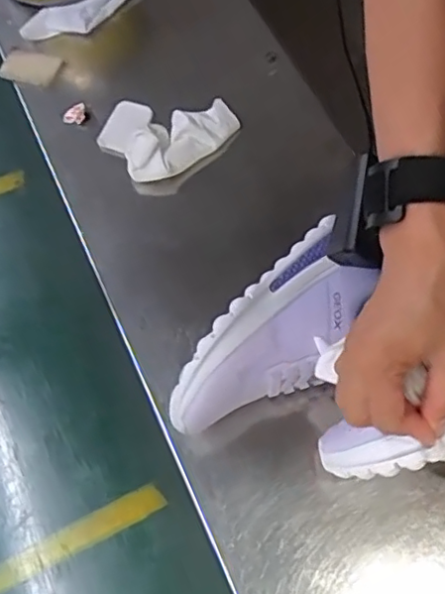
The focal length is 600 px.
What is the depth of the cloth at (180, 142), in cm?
59.3
